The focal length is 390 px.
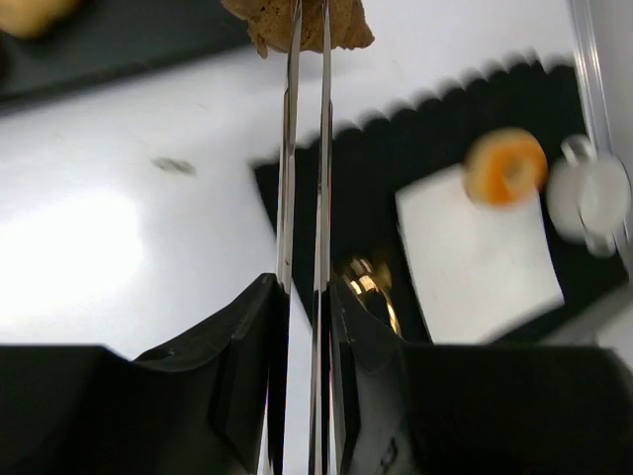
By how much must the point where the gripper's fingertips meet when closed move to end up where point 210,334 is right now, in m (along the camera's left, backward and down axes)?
(0.018, 0.062, 0.005)

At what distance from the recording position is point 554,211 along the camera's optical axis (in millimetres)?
493

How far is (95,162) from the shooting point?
0.322 meters

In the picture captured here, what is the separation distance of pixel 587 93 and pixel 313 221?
1.497ft

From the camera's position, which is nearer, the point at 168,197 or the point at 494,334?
the point at 168,197

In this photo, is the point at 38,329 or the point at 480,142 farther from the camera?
the point at 480,142

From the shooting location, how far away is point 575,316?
557 mm

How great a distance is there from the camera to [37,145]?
30.6 centimetres

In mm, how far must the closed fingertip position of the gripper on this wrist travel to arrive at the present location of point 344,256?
260

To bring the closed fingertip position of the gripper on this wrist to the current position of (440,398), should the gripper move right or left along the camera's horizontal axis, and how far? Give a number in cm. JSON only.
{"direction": "right", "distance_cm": 1.6}

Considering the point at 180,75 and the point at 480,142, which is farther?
the point at 480,142

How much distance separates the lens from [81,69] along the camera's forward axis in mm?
309

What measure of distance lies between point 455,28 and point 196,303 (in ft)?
1.384

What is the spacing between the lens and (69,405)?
0.034 meters

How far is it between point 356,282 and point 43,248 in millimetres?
284

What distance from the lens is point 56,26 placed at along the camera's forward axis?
0.304 m

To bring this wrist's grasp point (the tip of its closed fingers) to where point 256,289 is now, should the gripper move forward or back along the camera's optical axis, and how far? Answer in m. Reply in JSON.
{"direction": "back", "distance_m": 0.022}

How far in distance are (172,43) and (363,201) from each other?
0.231 m

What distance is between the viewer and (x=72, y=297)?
0.322 metres

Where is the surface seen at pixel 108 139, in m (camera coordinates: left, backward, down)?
(0.175, -0.325, -0.086)

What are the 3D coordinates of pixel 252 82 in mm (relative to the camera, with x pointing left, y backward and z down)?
(60, -367, -150)

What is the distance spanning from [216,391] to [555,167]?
0.562m

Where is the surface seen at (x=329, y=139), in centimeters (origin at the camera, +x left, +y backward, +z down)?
(-1.3, -39.2, -10.3)

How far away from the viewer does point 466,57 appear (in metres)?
0.460

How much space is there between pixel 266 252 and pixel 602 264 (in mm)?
506

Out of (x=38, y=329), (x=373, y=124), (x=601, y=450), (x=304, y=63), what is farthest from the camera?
(x=373, y=124)

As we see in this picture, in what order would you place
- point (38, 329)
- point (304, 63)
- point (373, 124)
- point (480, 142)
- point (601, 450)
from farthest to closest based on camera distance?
point (480, 142)
point (373, 124)
point (304, 63)
point (38, 329)
point (601, 450)
